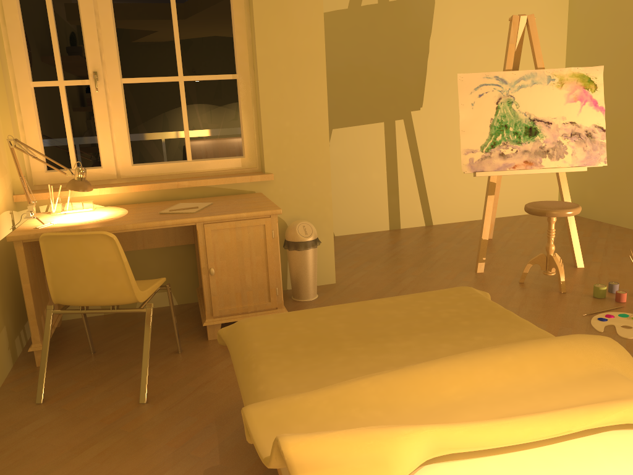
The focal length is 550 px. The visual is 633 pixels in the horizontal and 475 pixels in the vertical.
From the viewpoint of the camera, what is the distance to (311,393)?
1.56 m

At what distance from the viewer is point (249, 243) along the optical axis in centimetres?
307

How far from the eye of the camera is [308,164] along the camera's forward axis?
3760mm

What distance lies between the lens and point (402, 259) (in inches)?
178

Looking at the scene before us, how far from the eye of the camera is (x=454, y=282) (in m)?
3.88

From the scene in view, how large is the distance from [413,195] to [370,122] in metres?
0.87

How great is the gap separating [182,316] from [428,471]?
2.45m

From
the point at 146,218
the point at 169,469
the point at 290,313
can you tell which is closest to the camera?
the point at 169,469

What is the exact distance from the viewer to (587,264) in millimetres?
4135

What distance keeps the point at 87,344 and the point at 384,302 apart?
183cm

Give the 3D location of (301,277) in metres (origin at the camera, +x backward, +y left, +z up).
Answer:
(-3.63, 0.10, -0.26)

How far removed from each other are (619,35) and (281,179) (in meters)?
3.55

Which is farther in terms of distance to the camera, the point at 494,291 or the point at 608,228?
the point at 608,228

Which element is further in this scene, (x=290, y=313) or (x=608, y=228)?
(x=608, y=228)

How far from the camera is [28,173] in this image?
11.3ft

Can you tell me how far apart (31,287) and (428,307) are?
202 cm

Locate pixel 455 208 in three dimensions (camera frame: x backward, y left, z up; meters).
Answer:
(-5.71, -1.45, 0.30)

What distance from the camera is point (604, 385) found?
162cm

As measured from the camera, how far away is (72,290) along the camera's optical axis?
2530 mm

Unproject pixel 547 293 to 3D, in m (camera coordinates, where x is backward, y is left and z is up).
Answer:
(-3.58, -1.51, -0.37)

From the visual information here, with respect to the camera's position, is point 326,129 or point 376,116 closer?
point 326,129

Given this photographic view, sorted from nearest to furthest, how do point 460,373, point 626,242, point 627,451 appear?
point 627,451 < point 460,373 < point 626,242

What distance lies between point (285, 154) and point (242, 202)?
1.85ft
